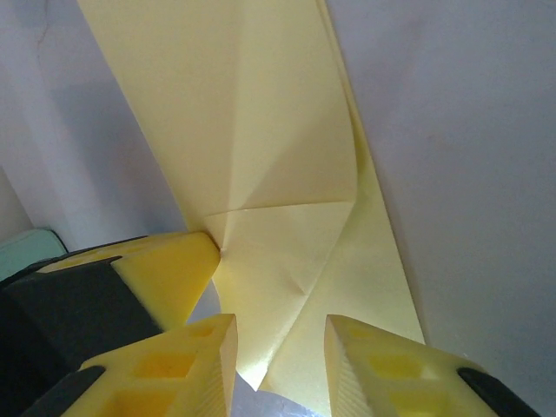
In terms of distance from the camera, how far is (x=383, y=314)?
0.095 meters

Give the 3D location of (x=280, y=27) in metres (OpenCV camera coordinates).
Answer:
(0.001, -0.043, 0.080)

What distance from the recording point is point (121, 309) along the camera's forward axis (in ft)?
0.377

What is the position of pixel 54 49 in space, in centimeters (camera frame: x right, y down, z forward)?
(-11.9, -8.5, 18.0)

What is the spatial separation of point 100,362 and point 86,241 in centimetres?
29.1

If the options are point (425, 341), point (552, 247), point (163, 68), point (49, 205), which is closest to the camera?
point (552, 247)

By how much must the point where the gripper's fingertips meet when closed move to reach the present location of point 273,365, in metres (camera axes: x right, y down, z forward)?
(-0.003, 0.038, 0.061)

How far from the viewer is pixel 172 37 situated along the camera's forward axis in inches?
4.28

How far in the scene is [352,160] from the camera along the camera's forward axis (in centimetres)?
8.2

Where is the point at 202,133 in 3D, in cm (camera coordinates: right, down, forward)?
(-2.6, -2.6, 11.9)

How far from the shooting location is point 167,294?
121mm

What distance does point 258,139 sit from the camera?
0.101 meters

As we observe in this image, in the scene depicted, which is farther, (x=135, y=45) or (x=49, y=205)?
(x=49, y=205)

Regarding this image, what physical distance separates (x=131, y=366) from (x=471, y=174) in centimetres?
7.4

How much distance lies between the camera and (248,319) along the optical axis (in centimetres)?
15.0

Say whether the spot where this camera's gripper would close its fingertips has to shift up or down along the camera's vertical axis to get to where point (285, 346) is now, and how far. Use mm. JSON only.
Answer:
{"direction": "down", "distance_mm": 23}

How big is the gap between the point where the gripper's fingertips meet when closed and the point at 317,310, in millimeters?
25

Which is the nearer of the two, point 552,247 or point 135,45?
point 552,247

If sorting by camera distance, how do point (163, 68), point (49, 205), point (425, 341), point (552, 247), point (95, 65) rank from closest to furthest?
point (552, 247), point (425, 341), point (163, 68), point (95, 65), point (49, 205)

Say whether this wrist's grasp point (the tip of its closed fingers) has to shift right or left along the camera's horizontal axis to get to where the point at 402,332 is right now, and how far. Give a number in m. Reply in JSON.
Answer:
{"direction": "right", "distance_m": 0.033}

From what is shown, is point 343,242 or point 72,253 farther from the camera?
point 72,253

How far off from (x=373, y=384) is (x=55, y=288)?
0.339 feet

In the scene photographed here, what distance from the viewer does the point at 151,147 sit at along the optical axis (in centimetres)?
15.0

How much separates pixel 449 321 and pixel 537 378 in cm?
1.9

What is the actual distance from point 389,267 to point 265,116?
0.052m

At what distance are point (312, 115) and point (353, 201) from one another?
24 millimetres

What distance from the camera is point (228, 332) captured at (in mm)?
80
